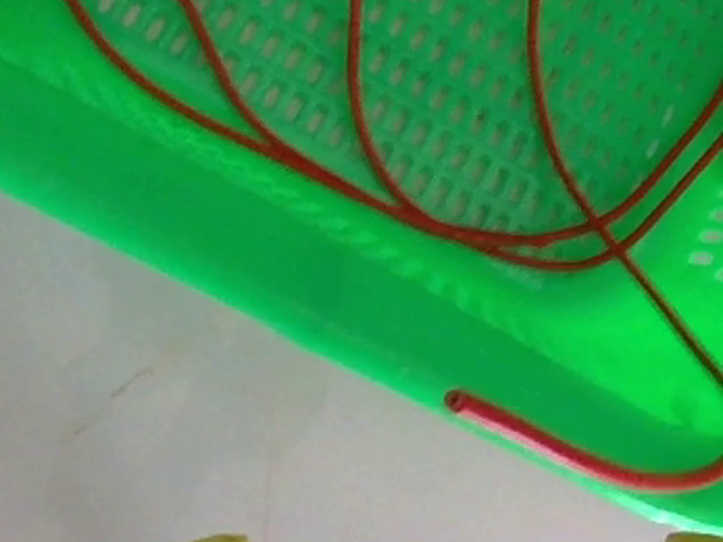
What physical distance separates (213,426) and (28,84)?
0.379 ft

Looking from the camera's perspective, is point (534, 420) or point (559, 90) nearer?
point (534, 420)

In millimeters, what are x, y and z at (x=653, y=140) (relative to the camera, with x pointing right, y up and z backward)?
(89, 40, -243)

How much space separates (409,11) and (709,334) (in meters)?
0.12

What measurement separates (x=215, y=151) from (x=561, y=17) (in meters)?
0.11

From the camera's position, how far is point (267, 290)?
127 millimetres

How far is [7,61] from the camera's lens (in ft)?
0.42

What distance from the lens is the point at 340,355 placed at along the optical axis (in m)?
0.13

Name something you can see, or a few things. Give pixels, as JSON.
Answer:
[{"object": "red cable", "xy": [549, 105]}]

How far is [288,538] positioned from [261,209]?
0.12m

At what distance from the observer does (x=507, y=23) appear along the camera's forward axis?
0.23 meters

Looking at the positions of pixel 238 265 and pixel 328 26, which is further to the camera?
pixel 328 26

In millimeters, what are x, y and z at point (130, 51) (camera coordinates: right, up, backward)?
(-57, 55, -210)

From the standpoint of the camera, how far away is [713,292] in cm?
21.9

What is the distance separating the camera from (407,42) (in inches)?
8.89

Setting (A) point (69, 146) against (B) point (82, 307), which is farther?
(B) point (82, 307)

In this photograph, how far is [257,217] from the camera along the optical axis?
5.34 inches

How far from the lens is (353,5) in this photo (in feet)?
0.73
